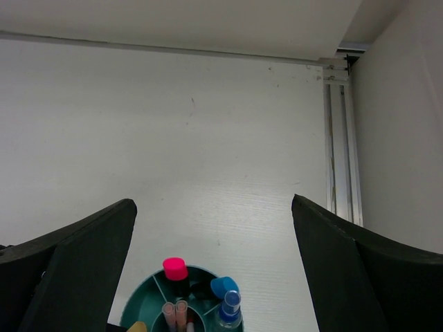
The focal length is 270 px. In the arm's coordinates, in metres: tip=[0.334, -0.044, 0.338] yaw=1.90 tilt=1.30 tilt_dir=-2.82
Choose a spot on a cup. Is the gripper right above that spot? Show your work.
Cup: pixel (138, 304)
Spot straight below the gripper: (219, 261)
Gap right in the picture ≈ -0.108 m
Gap up in the picture ≈ -0.059 m
Picture right, in the arm's axes = (cos(yaw), sin(yaw)) = (cos(1.90), sin(1.90)) = (-0.323, 0.946)
Picture up, in the arm's axes = (-sin(yaw), cos(yaw)) = (-0.946, -0.323)
Move = gap right × picture right + gap up × picture up = -0.108 × (-0.323, 0.946) + (-0.059) × (-0.946, -0.323) = (0.091, -0.083) m
Goal = tip + move = (0.334, -0.044) + (0.091, -0.083) = (0.425, -0.127) m
Length of the move = √(0.091² + (-0.083)²) = 0.123 m
Lined up (within 0.02 m)? 0.123 ≥ 0.02, so no
